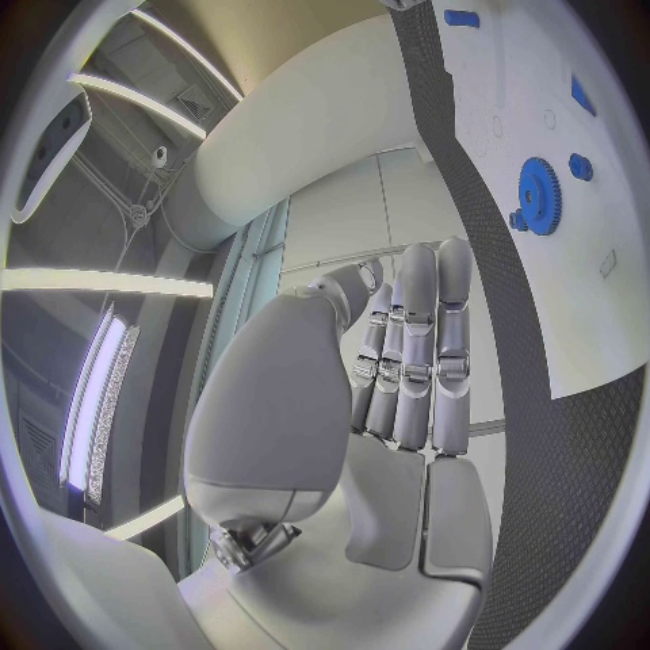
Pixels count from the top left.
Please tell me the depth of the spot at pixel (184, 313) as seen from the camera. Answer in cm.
Maybe 133.5 cm.

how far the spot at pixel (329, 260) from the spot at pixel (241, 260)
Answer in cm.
The distance is about 126.1 cm.

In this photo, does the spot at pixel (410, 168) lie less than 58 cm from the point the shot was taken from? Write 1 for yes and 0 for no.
0

